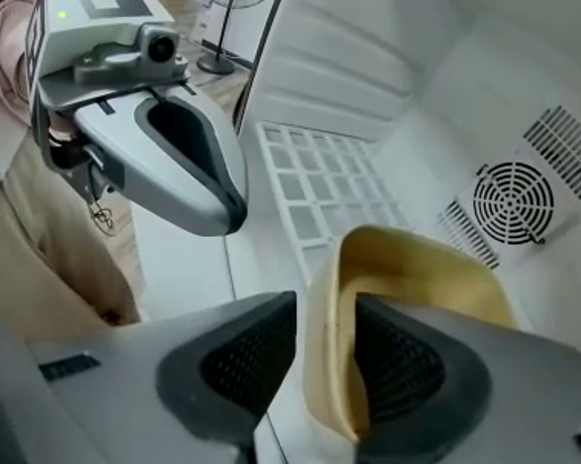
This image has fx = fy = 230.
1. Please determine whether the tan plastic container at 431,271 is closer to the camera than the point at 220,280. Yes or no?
Yes.
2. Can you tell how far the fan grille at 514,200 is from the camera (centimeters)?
15.6 centimeters.
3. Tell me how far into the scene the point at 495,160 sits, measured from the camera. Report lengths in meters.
0.170 meters.
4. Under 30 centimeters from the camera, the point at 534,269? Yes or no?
Yes.
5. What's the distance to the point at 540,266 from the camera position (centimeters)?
14.6 centimeters.
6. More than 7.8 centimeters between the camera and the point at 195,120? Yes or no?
Yes.
